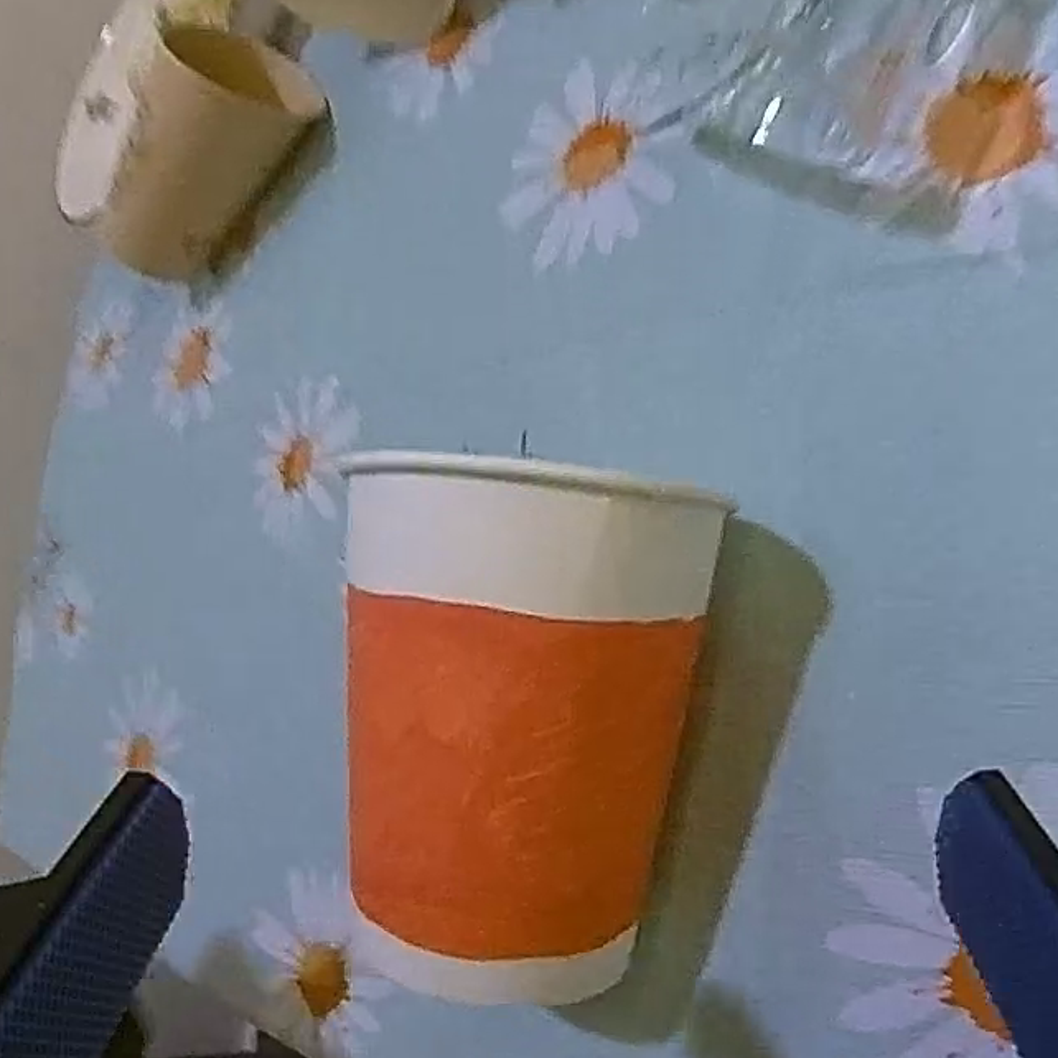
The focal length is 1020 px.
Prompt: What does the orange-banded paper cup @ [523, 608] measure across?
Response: Around 2.3 in across.

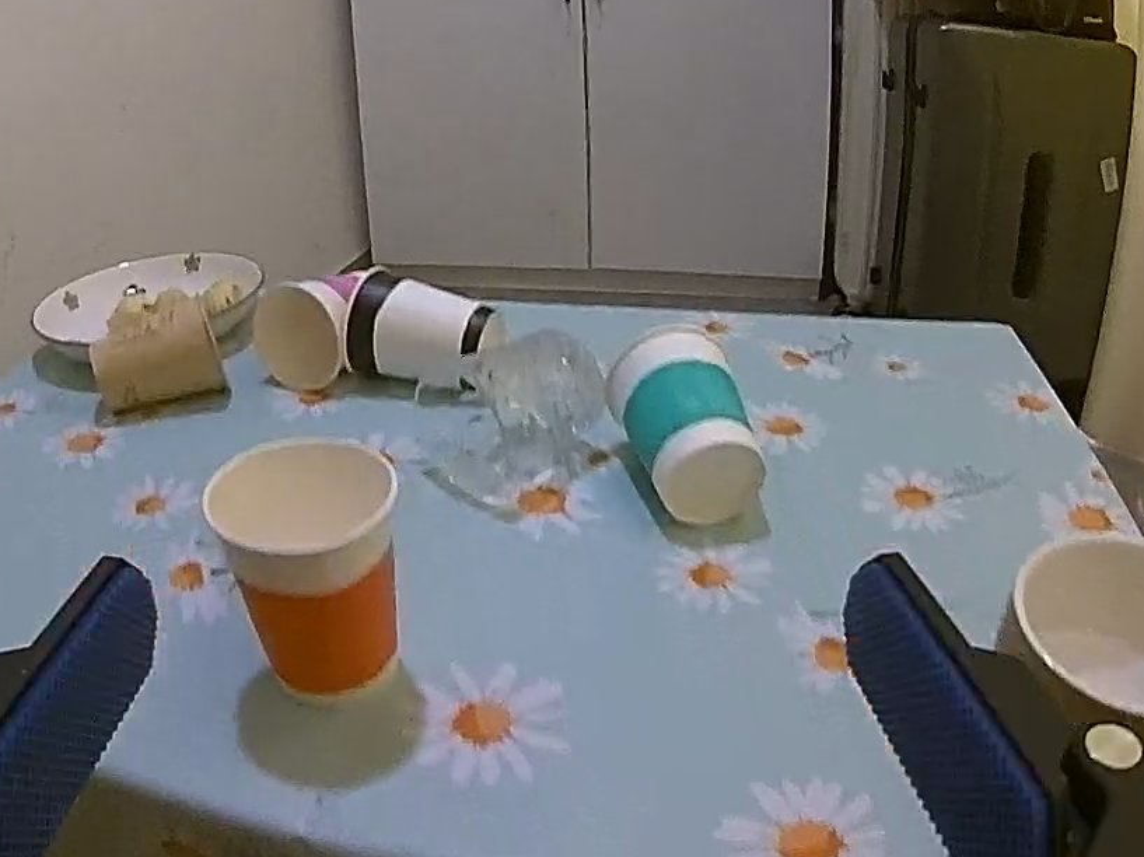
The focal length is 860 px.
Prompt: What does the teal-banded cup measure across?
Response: Around 2.3 in across.

